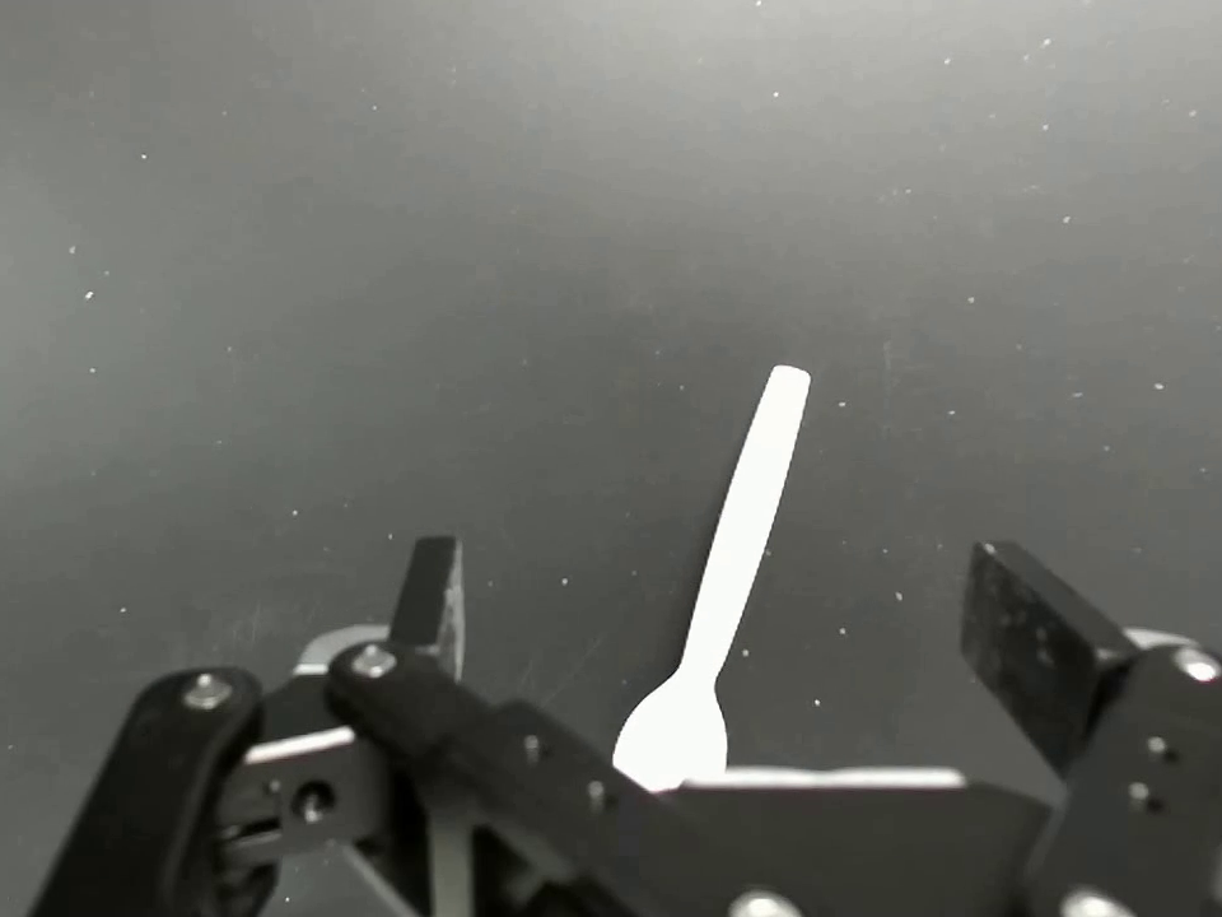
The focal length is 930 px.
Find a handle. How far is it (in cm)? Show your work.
Location: (772, 437)
Edges: (699, 678), (792, 366)
Span in pixels = √((792 - 699)² + (678 - 366)²) = 326 px
Actual span ≈ 9.3 cm
Distance = focal length × actual span / span in pixels = 930 × 9.3 / 326 = 26.5 cm
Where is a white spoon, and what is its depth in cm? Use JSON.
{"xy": [675, 740], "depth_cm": 27.6}
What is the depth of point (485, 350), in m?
0.26
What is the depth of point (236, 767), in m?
0.10
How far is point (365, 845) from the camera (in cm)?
11.5
